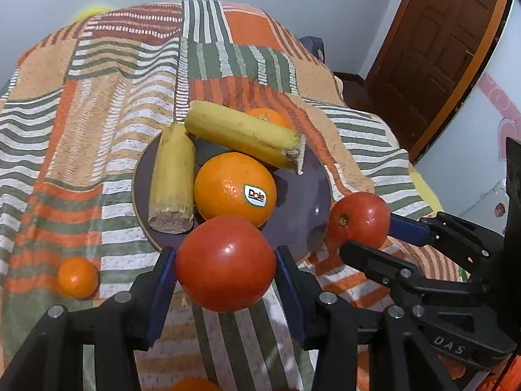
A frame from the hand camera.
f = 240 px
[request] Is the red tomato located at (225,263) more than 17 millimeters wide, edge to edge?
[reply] Yes
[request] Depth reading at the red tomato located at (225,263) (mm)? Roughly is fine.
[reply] 94 millimeters
